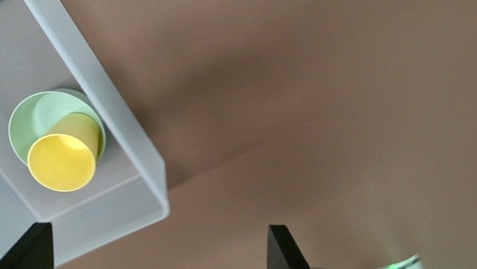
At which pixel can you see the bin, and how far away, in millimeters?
(69, 37), 409 mm
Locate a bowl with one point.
(37, 118)
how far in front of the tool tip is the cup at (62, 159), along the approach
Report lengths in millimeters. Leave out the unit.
277
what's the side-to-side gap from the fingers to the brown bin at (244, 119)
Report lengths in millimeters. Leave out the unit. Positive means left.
can't see any brown bin
